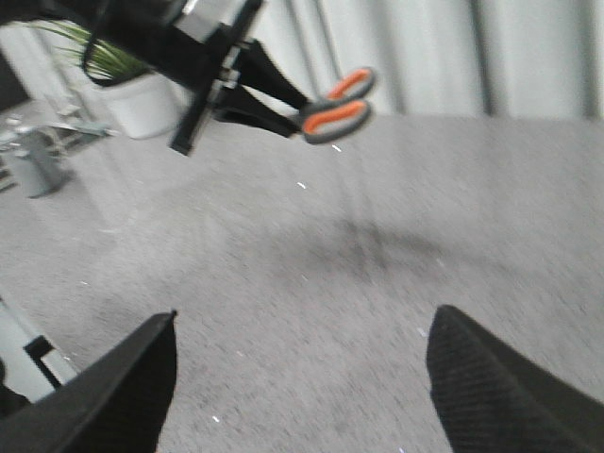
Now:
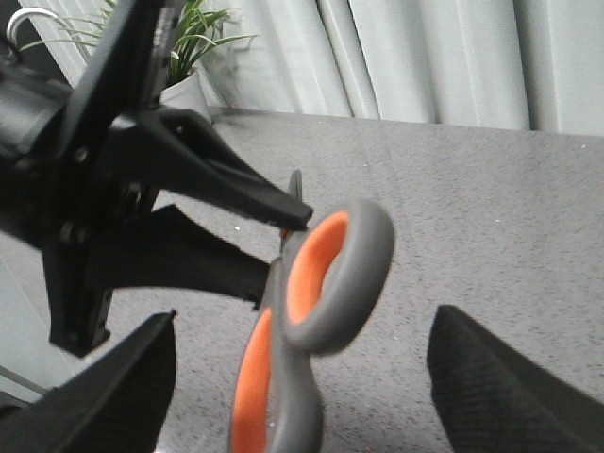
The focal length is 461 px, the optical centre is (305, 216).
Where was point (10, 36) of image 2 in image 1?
moved
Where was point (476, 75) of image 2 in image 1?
[438, 65]
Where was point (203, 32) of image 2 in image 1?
hidden
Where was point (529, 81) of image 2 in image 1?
[486, 70]
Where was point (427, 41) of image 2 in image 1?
[393, 34]
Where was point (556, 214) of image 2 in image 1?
[513, 175]
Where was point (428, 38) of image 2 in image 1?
[395, 30]
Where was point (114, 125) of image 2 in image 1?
moved
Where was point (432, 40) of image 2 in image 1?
[399, 32]
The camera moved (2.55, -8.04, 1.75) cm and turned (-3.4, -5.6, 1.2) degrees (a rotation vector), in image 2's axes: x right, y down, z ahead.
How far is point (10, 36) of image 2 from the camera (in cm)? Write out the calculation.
Same point in image 1: it moved, so can't triangulate
Estimated depth: about 20.0 cm
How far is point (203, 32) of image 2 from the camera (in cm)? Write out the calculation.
Same point in image 1: hidden, so can't triangulate
Estimated depth: about 98.2 cm
